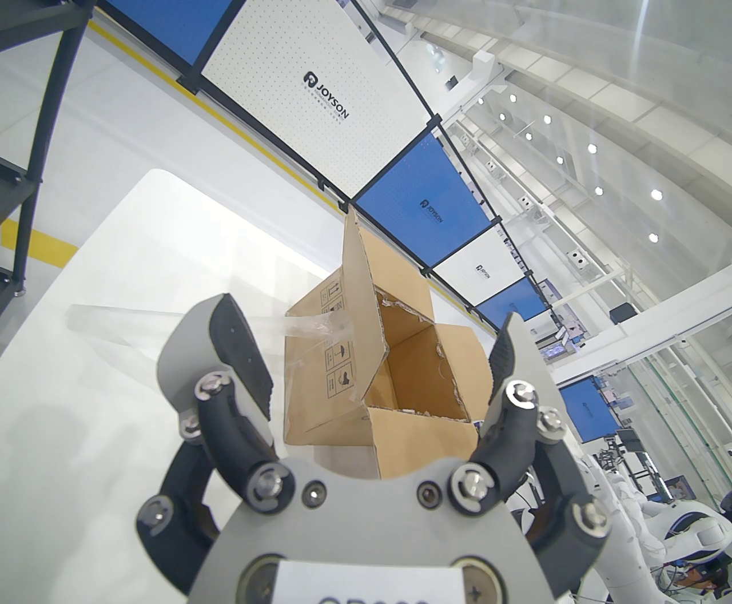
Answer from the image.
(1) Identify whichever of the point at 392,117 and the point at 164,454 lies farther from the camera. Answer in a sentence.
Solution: The point at 392,117 is more distant.
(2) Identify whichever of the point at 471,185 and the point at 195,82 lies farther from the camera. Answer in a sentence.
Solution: The point at 471,185 is more distant.
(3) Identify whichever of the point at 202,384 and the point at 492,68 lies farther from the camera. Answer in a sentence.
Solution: The point at 492,68 is more distant.
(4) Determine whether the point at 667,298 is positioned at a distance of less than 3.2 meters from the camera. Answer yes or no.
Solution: no
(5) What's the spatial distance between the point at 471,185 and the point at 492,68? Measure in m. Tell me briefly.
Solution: roughly 4.22 meters
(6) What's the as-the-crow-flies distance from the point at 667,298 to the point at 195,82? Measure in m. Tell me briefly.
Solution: About 7.27 meters apart.
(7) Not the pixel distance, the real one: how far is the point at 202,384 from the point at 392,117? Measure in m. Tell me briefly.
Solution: Around 2.68 meters.
